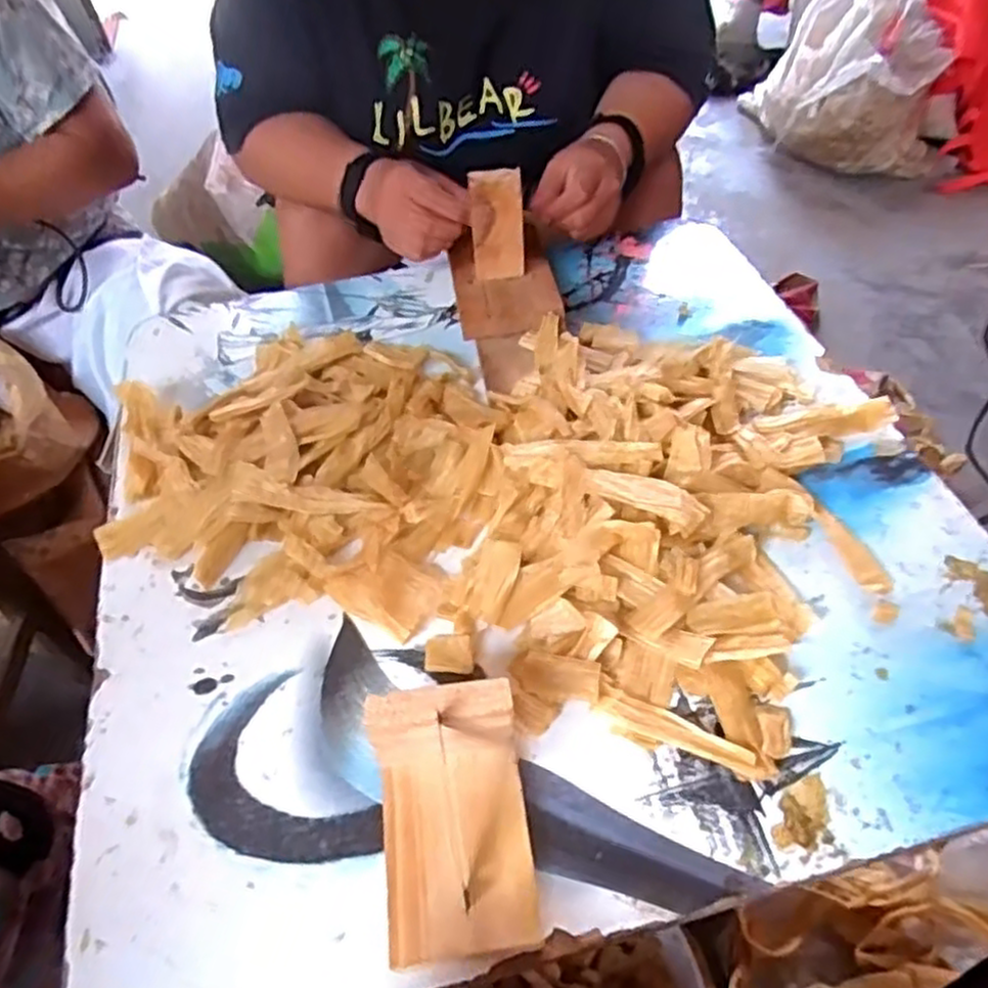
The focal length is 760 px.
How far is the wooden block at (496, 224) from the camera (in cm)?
63.5
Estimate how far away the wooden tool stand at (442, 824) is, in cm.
37.7
